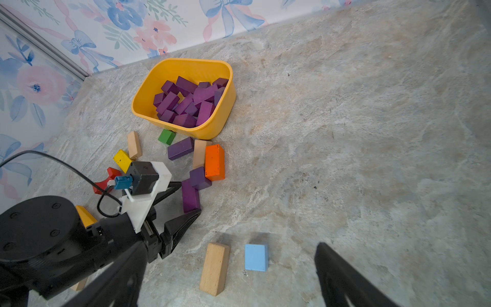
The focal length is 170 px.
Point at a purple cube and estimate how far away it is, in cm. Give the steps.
Position in the image: (183, 147)
Opposite edges: (167, 154), (194, 143)
Size in pixels = √((194 - 167)² + (154 - 143)²) = 29 px
True size ≈ 7.1 cm
Distance = focal length × true size / size in pixels = 170 × 7.1 / 29 = 41.6 cm
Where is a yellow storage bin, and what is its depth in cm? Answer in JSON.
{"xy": [198, 70], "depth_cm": 43.3}
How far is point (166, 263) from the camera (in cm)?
33.0
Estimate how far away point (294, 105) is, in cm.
37.0
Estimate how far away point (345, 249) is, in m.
0.255
